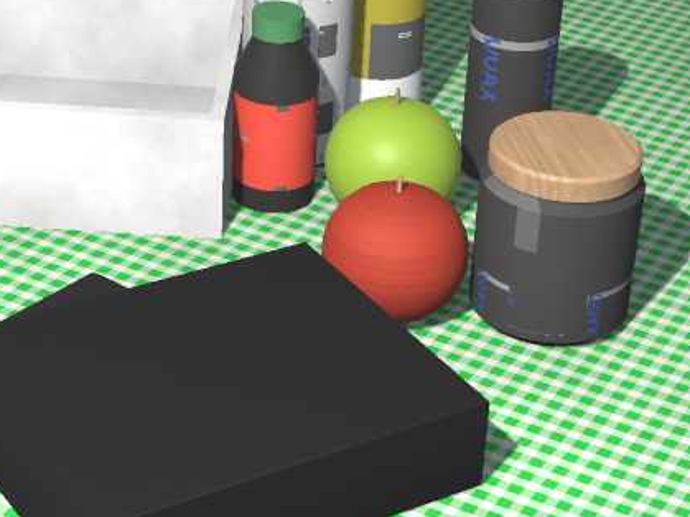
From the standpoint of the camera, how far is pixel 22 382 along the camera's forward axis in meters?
0.929

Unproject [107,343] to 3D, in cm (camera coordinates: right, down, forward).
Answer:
(-11.3, 4.0, 96.2)

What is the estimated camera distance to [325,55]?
3.911 ft

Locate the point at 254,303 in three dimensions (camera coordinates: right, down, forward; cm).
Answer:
(-4.5, 2.2, 99.9)

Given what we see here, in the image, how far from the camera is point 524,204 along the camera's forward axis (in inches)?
40.54

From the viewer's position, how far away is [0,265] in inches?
43.92

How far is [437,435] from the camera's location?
92.6cm

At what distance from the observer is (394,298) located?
1046mm

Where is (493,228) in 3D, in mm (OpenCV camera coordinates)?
(78, -16, 1050)

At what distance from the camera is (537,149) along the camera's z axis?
3.427 ft

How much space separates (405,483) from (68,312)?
189mm

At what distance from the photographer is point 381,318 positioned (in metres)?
0.992

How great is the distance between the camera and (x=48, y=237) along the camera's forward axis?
114.4cm
